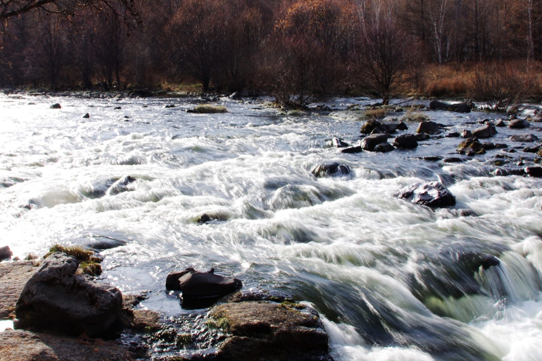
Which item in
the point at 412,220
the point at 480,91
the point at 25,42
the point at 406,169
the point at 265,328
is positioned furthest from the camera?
the point at 25,42

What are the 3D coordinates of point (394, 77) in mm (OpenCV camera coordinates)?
(7085, -5997, 28801)

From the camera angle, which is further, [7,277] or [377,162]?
[377,162]

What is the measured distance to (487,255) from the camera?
8.11 metres

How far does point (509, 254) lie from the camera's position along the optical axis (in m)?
8.21

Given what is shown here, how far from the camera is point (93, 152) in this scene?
47.3ft

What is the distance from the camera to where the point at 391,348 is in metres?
5.35

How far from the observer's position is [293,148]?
52.2 ft

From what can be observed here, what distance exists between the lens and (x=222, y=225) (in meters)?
8.57

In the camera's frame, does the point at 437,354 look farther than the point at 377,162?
No

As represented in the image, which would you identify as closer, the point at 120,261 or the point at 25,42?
the point at 120,261

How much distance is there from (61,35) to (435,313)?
143 ft

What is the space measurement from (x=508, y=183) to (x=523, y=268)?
4644 mm

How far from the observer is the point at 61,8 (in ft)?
15.5

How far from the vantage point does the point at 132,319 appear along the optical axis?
16.2 feet

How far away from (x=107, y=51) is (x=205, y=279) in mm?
40747

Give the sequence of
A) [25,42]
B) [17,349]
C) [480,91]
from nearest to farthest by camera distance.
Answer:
[17,349] → [480,91] → [25,42]

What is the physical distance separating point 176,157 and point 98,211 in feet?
16.7

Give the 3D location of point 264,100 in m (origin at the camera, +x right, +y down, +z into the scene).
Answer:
(-0.45, -5.21, 31.46)

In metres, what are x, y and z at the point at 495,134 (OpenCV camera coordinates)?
(7.89, -1.70, 18.22)

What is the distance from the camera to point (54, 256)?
16.4ft

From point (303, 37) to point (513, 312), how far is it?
79.7ft

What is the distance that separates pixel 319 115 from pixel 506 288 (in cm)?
1793
